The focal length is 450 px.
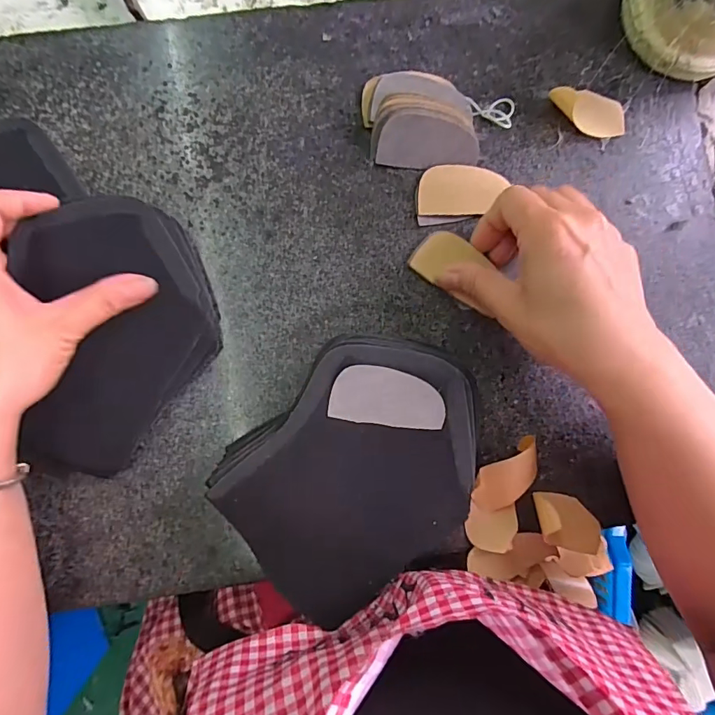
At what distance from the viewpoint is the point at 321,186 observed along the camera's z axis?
315mm

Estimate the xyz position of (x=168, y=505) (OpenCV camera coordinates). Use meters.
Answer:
(-0.124, 0.097, 0.296)

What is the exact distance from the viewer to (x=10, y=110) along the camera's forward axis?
0.305 metres

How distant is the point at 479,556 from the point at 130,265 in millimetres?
299

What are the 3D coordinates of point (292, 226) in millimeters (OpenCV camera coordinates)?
(-45, -91, 312)

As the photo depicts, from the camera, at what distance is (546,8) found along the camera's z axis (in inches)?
13.12

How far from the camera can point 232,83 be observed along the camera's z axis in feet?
1.035

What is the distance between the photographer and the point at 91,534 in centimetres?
29.2

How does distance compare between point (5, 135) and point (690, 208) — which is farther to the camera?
point (690, 208)

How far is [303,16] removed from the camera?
0.321m

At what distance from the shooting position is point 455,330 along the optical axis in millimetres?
317

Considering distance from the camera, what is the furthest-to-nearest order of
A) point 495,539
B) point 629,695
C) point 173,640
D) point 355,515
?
point 173,640, point 495,539, point 355,515, point 629,695

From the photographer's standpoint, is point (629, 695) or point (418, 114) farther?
point (418, 114)

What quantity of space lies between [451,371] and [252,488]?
14.0cm

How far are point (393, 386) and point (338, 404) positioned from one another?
0.035 m

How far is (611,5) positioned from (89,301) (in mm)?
425

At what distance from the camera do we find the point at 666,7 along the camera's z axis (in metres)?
0.305

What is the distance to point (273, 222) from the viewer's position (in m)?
0.312

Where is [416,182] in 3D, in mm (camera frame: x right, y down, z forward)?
(42, -124, 320)

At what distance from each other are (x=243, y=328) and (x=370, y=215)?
0.390ft

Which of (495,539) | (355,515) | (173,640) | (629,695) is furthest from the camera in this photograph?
(173,640)

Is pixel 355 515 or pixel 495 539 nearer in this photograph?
pixel 355 515

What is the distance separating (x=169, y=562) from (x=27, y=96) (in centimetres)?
32.7
